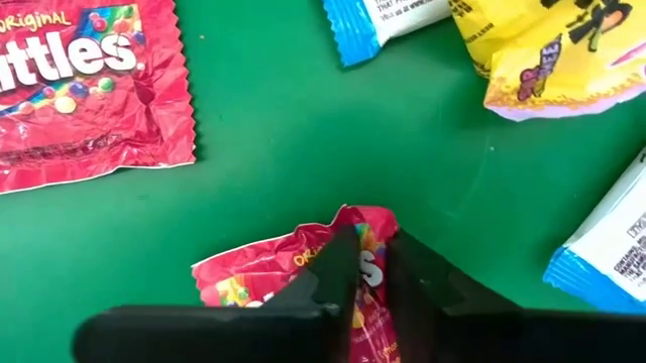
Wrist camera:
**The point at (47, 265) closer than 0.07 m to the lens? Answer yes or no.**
No.

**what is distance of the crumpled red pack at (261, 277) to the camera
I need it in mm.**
93 mm.

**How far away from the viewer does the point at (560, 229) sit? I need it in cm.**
10.3 cm.

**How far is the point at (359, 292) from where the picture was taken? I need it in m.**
0.088 m.

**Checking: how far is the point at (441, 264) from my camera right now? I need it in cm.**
7.5 cm.

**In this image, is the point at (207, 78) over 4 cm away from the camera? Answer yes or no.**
Yes.

